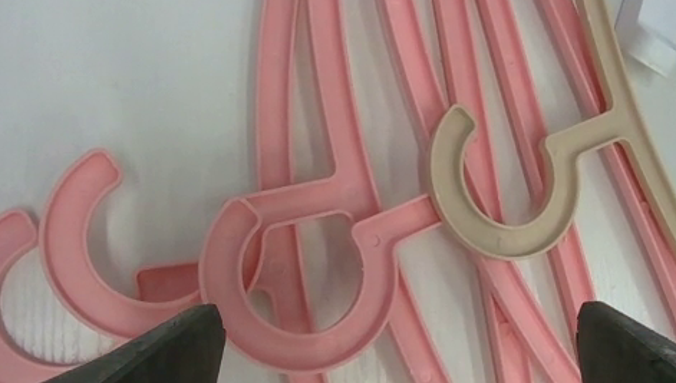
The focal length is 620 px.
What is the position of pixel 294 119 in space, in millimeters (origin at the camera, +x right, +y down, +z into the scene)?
(-18, -32, 283)

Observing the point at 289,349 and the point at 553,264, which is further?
the point at 553,264

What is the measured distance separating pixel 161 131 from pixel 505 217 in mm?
160

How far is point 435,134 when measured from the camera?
0.273 metres

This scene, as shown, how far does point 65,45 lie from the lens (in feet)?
0.880

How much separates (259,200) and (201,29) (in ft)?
0.270

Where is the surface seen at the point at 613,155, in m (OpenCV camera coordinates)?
(0.142, -0.019, 0.307)

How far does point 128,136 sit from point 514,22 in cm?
19.3

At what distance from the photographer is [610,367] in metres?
0.118

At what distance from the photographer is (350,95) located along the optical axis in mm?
281

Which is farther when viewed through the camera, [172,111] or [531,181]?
[531,181]

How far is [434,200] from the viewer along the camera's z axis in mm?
267

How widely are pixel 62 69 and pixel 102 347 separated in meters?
0.113

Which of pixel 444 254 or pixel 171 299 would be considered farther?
pixel 444 254

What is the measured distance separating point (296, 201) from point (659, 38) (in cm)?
20.7

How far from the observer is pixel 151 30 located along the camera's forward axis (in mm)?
278

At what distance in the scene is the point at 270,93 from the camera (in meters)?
0.280

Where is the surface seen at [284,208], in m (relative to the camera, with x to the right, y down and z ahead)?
(-0.021, 0.007, 0.259)

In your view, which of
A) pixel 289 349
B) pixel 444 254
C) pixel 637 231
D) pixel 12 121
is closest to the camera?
pixel 289 349

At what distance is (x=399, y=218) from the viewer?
26.5cm

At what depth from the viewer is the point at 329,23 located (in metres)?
0.285

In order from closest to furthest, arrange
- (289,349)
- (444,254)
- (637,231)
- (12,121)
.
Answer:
(289,349) → (12,121) → (444,254) → (637,231)

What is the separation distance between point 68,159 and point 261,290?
0.092 m
